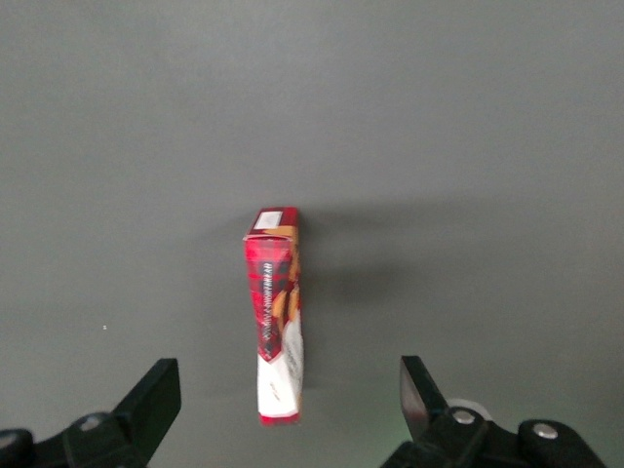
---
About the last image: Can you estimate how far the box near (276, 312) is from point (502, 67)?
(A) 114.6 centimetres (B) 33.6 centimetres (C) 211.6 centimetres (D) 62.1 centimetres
(B)

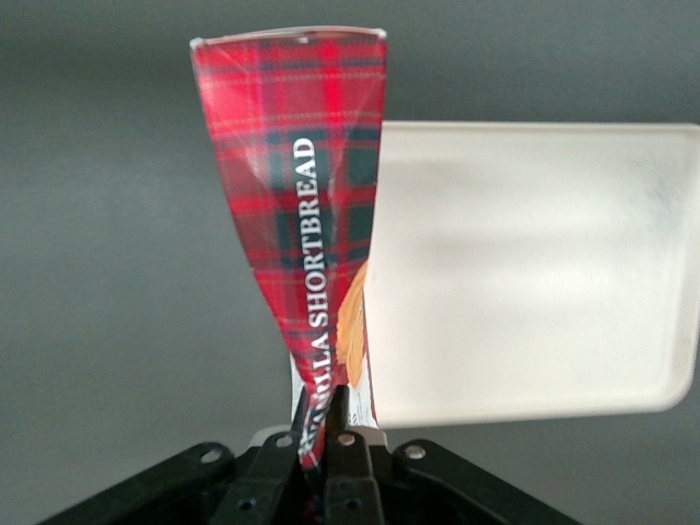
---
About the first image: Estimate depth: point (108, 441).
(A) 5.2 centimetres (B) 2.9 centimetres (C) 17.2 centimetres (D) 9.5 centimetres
(D)

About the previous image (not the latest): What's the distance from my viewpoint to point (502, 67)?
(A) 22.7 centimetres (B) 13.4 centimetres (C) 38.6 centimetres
(C)

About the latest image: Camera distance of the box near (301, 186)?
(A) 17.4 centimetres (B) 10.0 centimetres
(B)

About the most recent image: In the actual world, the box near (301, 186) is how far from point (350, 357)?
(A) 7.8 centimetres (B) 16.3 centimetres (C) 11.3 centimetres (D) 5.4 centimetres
(D)

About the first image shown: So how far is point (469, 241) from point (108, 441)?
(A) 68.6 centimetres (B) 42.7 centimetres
(B)

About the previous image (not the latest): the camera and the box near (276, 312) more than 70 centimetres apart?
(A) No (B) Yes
(A)

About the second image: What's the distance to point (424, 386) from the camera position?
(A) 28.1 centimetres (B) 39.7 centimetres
(B)

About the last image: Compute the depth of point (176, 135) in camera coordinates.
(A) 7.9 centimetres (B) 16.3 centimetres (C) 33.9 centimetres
(C)

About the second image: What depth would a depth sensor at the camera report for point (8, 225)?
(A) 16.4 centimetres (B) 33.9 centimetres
(B)

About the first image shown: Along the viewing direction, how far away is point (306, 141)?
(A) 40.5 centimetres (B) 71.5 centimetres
(A)

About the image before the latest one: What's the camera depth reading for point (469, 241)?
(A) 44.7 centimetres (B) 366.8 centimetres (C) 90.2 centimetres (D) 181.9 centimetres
(A)

